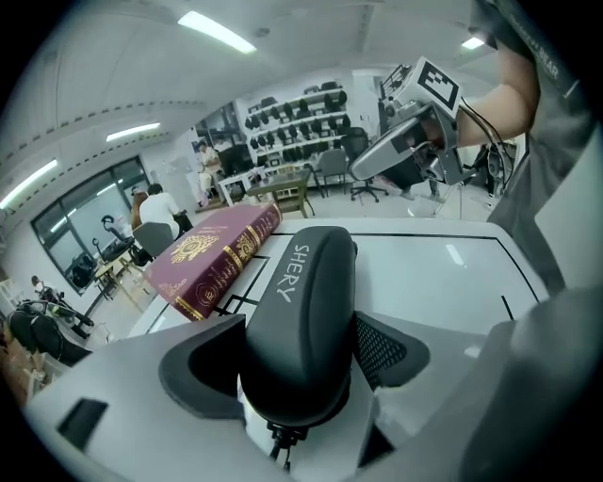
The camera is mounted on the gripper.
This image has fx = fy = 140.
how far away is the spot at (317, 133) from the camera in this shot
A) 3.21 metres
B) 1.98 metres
B) 1.98 metres

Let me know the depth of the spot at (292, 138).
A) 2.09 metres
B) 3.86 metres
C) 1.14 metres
A) 2.09 metres

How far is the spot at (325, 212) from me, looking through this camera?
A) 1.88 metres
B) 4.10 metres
A) 1.88 metres

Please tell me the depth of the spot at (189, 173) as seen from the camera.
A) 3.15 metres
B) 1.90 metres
A) 3.15 metres

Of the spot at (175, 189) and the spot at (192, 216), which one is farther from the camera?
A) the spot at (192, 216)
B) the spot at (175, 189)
A) the spot at (192, 216)

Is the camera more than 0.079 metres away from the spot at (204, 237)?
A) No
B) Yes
B) Yes

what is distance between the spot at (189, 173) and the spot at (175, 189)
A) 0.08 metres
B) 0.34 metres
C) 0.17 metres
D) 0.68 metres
D) 0.68 metres

